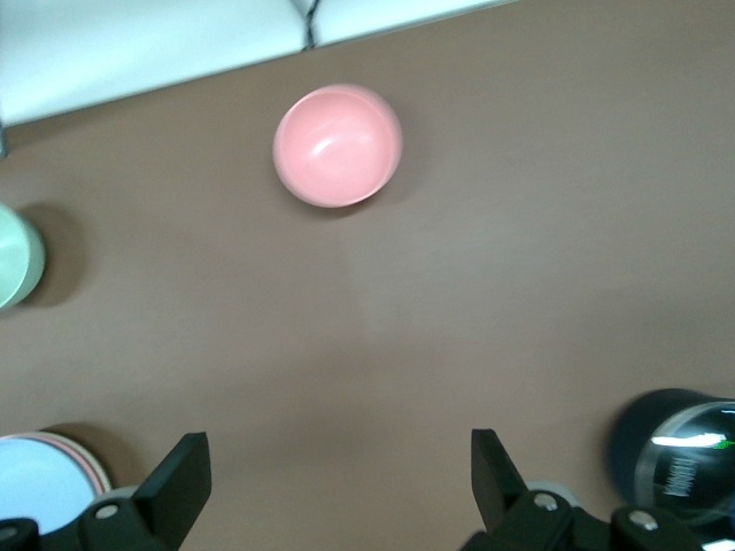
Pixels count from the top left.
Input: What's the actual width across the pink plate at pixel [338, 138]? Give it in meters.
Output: Approx. 0.156 m
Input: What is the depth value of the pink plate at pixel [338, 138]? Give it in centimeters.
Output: Approx. 55.2 cm
